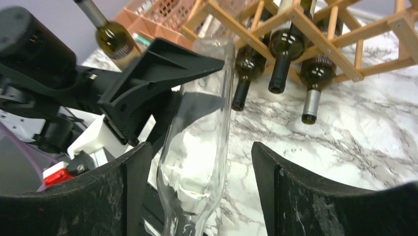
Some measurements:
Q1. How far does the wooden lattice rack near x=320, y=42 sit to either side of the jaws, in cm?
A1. 20.9cm to the right

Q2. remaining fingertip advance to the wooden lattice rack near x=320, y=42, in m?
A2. 0.277m

